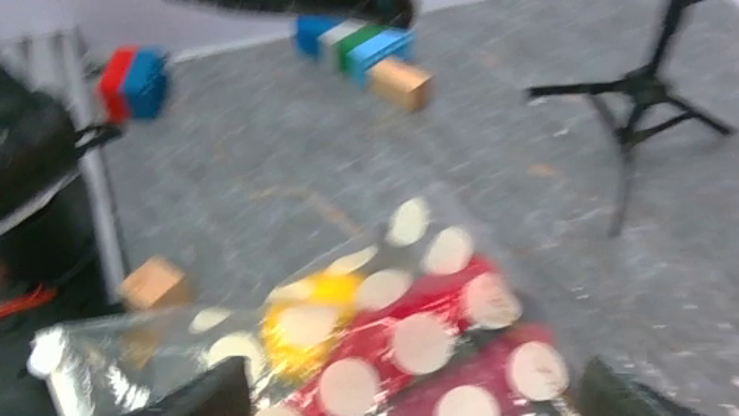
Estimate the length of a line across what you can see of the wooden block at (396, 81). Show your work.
Physical size ≈ 5.7 cm
Edge pixels: (372, 69), (428, 97)
Size in the image = √((428 - 372)² + (97 - 69)²) = 63 px
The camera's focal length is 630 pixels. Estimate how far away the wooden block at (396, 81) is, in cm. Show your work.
Depth = focal length · physical size / size in the image = 630 · 5.7 / 63 = 57.0 cm
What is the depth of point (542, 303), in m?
0.45
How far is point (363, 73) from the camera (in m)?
0.58
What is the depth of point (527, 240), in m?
0.48
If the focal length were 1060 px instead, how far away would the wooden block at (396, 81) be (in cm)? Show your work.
Depth = focal length · physical size / size in the image = 1060 · 5.7 / 63 = 95.9 cm
